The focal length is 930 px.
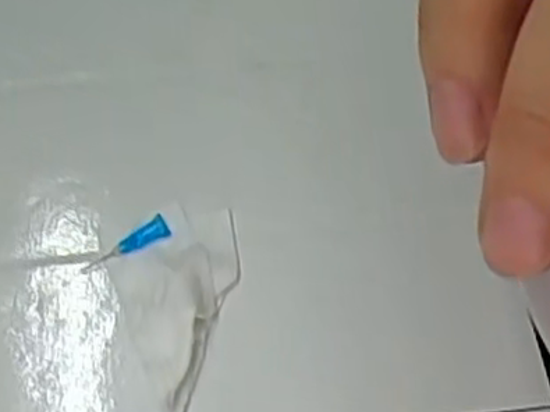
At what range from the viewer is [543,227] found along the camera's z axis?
4.75 inches

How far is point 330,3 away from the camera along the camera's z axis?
34.7 cm

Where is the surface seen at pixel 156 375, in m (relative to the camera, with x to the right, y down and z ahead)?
(-0.034, 0.048, 0.266)

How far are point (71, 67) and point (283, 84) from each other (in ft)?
0.273

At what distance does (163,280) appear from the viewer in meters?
0.280

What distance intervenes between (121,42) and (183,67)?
2.6cm

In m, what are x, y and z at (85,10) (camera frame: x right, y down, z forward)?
(-0.071, -0.073, 0.343)

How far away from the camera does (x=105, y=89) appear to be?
34.6 centimetres

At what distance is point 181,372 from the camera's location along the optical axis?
0.877 feet

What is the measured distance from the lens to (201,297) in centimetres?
27.9

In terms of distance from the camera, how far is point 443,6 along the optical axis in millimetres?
128

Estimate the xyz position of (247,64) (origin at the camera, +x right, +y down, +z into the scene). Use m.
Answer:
(-0.010, -0.051, 0.333)

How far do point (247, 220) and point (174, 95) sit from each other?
0.062m

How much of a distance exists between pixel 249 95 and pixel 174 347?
4.05 inches

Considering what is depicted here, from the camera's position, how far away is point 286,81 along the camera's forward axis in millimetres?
331

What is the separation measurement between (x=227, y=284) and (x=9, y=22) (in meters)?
0.142

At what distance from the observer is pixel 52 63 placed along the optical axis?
35.1 centimetres
